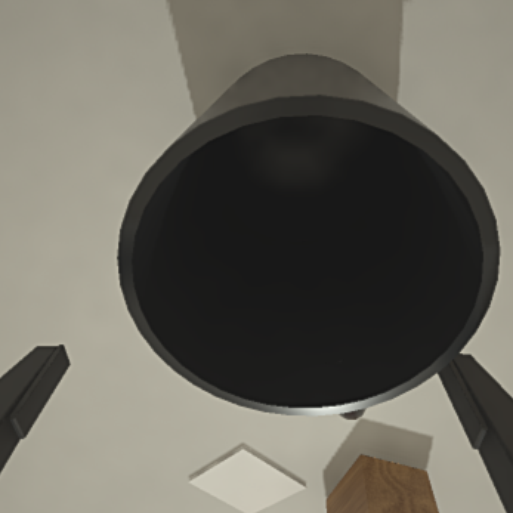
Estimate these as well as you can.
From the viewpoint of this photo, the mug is one hundred seventy-five millimetres away.
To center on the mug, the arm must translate right.
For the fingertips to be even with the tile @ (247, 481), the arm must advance eighty-eight millimetres.
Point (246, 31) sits one hundred fourteen millimetres from the gripper's fingertips.
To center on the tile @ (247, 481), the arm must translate left.
